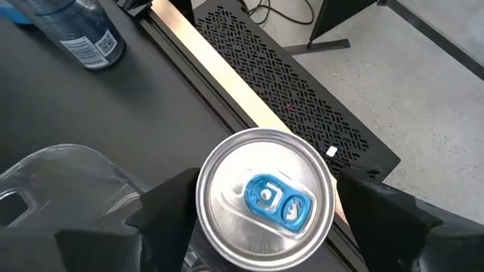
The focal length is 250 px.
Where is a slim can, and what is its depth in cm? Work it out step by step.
Location: (266, 191)
Endpoints: (196, 199), (334, 199)
Span in the image = 334 - 196 = 138 px
Actual span ≈ 5.1 cm
Distance = focal length * actual span / span in the image = 250 * 5.1 / 138 = 9.2 cm
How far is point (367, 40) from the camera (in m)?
1.254
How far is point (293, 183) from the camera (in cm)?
9.4
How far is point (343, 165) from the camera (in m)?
0.505
